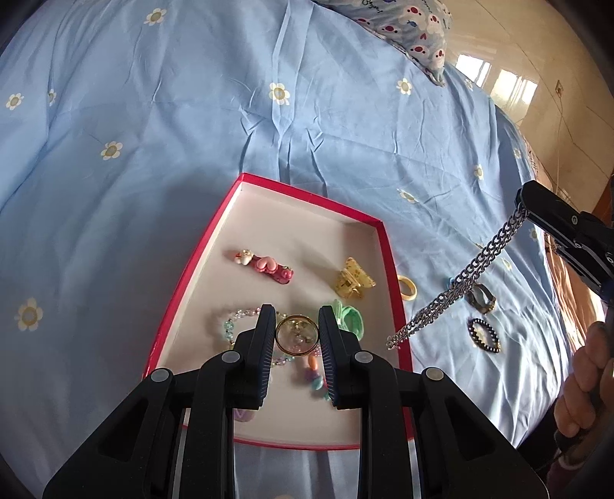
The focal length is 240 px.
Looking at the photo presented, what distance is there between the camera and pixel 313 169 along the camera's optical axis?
406mm

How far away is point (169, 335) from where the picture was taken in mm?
157

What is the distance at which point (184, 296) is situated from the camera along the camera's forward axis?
184 millimetres

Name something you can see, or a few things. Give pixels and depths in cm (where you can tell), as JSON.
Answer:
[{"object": "green hair tie", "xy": [349, 317]}, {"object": "pink hair clip", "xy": [264, 266], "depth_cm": 22.9}, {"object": "yellow ring", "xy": [407, 288]}, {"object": "silver chain", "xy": [461, 286]}, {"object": "gold bangle", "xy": [296, 333]}, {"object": "red tray", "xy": [307, 196], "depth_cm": 31.7}]

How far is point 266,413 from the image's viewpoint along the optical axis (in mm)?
149

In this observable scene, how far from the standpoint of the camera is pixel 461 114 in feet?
1.522

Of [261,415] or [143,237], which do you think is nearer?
[261,415]

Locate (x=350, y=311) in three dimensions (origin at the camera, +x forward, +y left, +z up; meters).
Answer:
(0.232, -0.055, -0.059)

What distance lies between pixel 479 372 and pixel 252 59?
23.77 inches

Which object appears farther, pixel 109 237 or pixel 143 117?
pixel 143 117

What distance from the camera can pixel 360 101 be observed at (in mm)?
428

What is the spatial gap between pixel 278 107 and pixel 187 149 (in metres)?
0.179

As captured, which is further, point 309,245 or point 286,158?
point 286,158

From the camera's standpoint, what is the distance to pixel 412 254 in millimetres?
336

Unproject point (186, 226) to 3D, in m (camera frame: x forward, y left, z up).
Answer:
(0.262, 0.132, 0.032)

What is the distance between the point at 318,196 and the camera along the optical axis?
0.316 m

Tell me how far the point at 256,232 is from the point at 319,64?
0.384 meters

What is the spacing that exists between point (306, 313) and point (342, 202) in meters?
0.203
